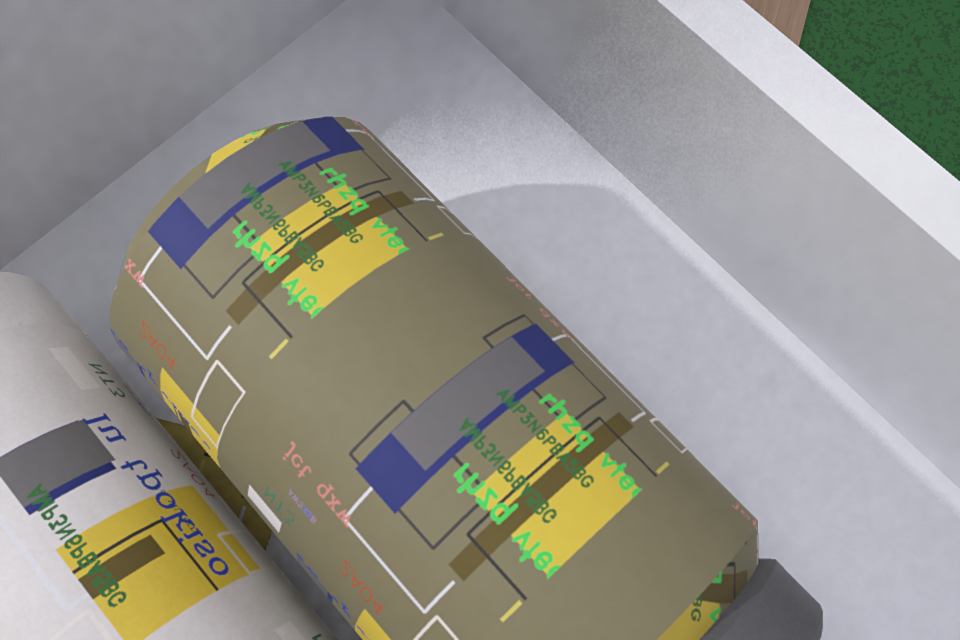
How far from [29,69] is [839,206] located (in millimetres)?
166

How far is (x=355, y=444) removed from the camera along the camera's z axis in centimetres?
16.7

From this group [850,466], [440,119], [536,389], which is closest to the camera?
[536,389]

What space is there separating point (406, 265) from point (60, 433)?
0.069 meters

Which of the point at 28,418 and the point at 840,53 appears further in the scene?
the point at 840,53

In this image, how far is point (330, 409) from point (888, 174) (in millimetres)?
104

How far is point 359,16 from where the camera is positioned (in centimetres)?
27.1

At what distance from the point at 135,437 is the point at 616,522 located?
9.3 centimetres

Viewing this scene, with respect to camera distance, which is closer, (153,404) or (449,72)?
(153,404)

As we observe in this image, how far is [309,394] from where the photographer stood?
0.559 feet

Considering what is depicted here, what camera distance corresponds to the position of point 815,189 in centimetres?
18.8

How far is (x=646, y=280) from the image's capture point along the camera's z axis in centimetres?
24.5

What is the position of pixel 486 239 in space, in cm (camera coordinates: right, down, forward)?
(0.2, -2.0, 25.0)

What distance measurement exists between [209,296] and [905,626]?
0.163 meters

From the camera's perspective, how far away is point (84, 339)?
0.679 ft

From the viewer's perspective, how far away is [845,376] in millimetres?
233

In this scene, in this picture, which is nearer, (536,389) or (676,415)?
(536,389)

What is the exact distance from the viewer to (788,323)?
0.779ft

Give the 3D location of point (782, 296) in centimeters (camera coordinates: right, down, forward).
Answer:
(6.9, -0.5, 23.0)

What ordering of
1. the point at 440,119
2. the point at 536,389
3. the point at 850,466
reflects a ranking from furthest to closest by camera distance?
1. the point at 440,119
2. the point at 850,466
3. the point at 536,389

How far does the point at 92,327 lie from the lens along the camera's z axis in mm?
247

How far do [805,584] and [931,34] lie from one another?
0.492ft

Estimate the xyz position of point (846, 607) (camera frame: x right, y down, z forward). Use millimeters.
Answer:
(80, 63, 220)
